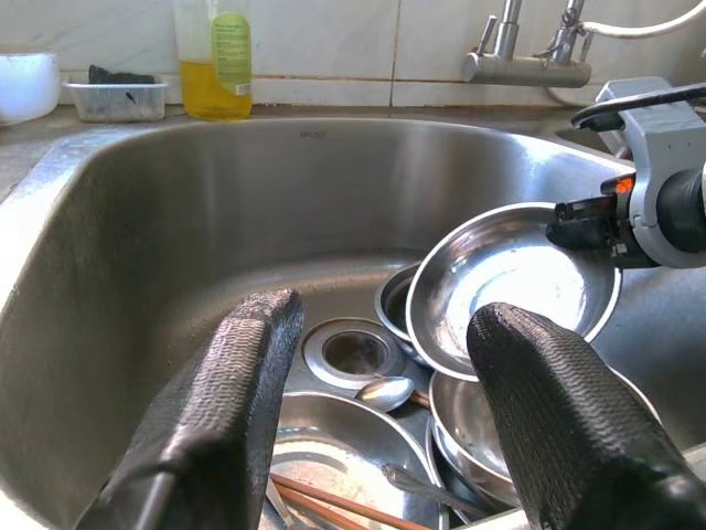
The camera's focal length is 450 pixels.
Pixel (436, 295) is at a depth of 15 inches.
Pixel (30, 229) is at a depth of 8 inches.
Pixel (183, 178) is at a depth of 17 inches.
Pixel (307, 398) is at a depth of 15 inches.
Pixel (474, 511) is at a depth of 11 inches.
